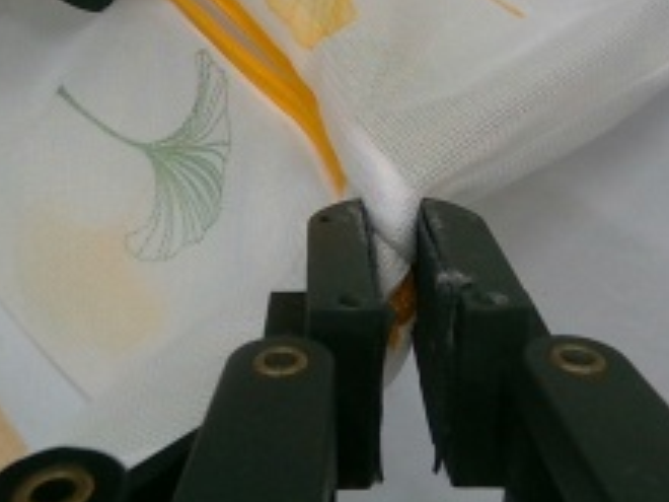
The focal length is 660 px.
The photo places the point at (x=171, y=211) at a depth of 18 centimetres.
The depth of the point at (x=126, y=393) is 17 centimetres.
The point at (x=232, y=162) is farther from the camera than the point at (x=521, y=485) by 11 centimetres.
